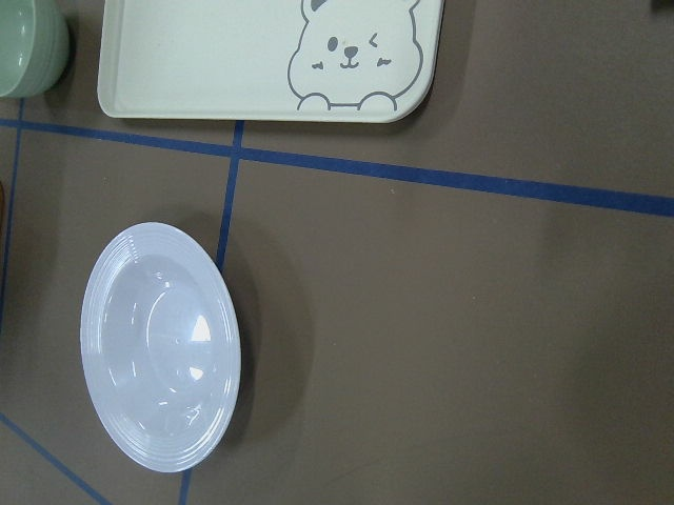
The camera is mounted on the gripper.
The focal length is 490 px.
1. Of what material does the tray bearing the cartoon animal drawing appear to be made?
Plastic
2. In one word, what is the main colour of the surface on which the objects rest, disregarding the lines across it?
Brown
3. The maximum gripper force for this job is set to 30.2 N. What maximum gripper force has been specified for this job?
30.2 N
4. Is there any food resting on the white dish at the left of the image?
No, it is empty.
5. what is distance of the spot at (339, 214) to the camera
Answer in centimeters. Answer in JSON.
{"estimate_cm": 37}
